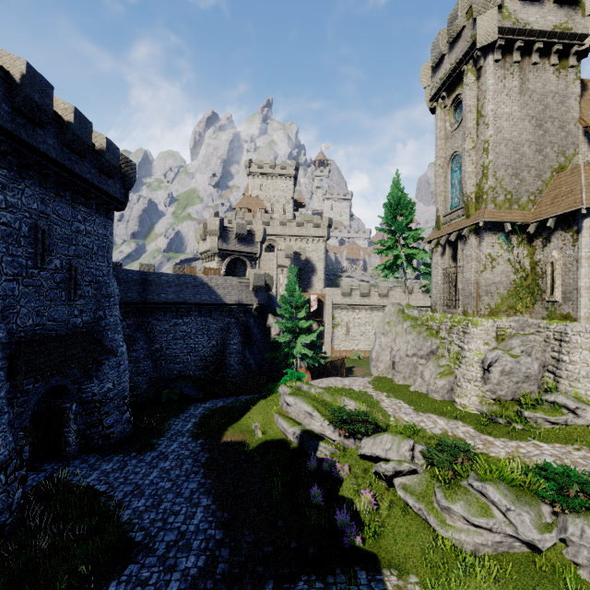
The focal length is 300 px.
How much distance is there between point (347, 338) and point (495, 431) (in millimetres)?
33482

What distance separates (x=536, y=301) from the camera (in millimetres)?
17359

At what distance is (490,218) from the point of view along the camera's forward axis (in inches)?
678

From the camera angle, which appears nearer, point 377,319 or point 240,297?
point 240,297

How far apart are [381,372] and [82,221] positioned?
23070 millimetres

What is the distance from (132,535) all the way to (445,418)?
14410mm

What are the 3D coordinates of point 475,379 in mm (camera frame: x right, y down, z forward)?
(9937, 4651, 16266)

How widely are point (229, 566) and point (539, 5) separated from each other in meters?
31.6

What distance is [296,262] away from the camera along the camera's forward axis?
49562 mm

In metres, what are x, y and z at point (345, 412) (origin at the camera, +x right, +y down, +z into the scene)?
(2.41, 5.64, 14.16)

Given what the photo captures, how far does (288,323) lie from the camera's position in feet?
85.3

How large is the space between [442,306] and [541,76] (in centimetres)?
1524

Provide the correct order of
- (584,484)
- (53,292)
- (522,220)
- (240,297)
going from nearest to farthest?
(584,484)
(53,292)
(522,220)
(240,297)

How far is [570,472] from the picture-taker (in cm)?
962

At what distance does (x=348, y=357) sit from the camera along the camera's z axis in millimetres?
46250

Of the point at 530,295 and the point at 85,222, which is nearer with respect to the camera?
the point at 85,222

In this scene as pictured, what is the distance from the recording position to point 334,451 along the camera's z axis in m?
14.7

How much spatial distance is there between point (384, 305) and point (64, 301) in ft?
136

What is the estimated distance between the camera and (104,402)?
16.8 metres

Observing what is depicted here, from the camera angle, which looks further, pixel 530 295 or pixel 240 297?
pixel 240 297

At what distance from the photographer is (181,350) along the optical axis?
1046 inches

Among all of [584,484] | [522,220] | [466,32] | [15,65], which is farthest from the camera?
[466,32]

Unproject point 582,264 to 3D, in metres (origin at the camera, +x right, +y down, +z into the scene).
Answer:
(14.37, -1.55, 14.77)
